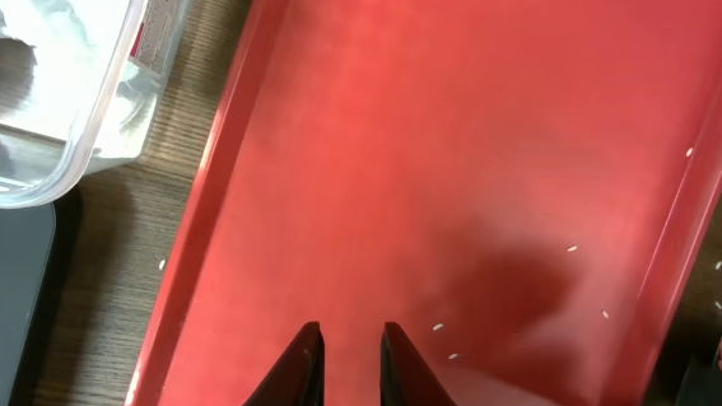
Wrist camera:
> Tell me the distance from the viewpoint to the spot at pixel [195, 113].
213mm
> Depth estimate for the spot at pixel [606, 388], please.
278mm
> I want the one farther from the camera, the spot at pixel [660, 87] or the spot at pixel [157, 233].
the spot at pixel [660, 87]
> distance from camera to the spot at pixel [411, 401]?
61mm
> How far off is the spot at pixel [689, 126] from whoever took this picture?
268mm
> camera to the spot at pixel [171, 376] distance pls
224mm
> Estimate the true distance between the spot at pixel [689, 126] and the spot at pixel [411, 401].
303mm
